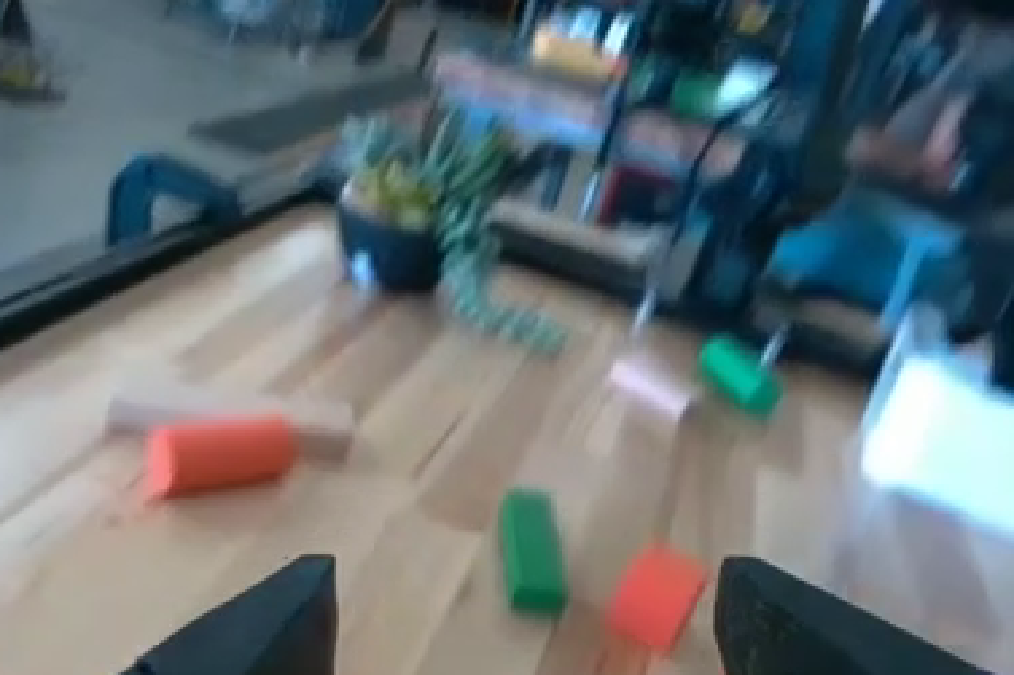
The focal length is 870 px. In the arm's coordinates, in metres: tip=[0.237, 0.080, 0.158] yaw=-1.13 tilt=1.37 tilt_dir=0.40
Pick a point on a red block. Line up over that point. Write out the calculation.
Red block: pixel (660, 587)
Spot straight below the gripper: below the image
Error right in the image ≈ 0.108 m
Error up in the image ≈ 0.205 m
Image right, in the arm's axes = (cos(yaw), sin(yaw)) = (cos(-1.13), sin(-1.13)) = (0.427, -0.904)
Image up, in the arm's axes = (-sin(yaw), cos(yaw)) = (0.904, 0.427)
Move = error right × image right + error up × image up = 0.108 × (0.427, -0.904) + 0.205 × (0.904, 0.427) = (0.231, -0.010) m
New position = tip + move = (0.237, 0.080) + (0.231, -0.010) = (0.468, 0.070) m
Distance to move = √(0.231² + (-0.010)²) = 0.231 m
Lined up before moving (within 0.02 m)? 0.231 ≥ 0.02, so no
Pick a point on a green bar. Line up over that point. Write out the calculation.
Green bar: pixel (533, 576)
Spot straight below the gripper: below the image
Error right in the image ≈ 0.055 m
Error up in the image ≈ 0.215 m
Image right, in the arm's axes = (cos(yaw), sin(yaw)) = (cos(-1.13), sin(-1.13)) = (0.427, -0.904)
Image up, in the arm's axes = (-sin(yaw), cos(yaw)) = (0.904, 0.427)
Move = error right × image right + error up × image up = 0.055 × (0.427, -0.904) + 0.215 × (0.904, 0.427) = (0.218, 0.042) m
New position = tip + move = (0.237, 0.080) + (0.218, 0.042) = (0.455, 0.122) m
Distance to move = √(0.218² + 0.042²) = 0.222 m
Lined up before moving (within 0.02 m)? 0.222 ≥ 0.02, so no
